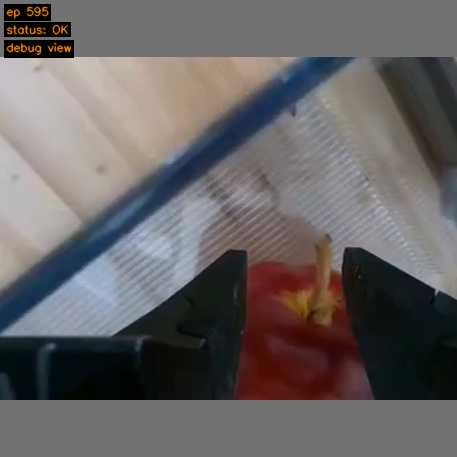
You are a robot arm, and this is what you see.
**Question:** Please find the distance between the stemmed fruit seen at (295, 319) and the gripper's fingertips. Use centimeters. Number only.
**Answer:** 3.7

